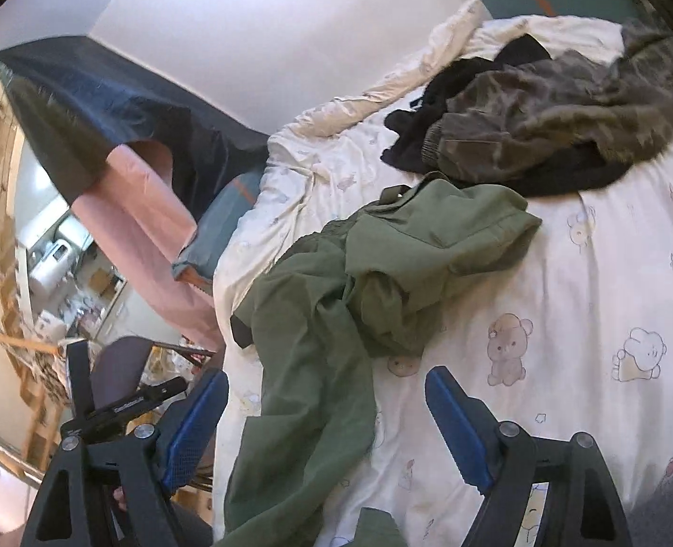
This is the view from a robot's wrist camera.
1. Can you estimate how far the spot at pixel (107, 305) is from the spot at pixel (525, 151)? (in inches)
120.7 inches
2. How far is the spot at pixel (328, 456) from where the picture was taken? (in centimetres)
26.7 centimetres
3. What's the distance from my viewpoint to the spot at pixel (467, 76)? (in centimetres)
44.9 centimetres
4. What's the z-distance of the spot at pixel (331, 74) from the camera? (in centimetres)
133.6 centimetres
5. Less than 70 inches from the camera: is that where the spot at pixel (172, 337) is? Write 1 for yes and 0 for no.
0
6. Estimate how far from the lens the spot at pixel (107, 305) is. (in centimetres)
213.4 centimetres
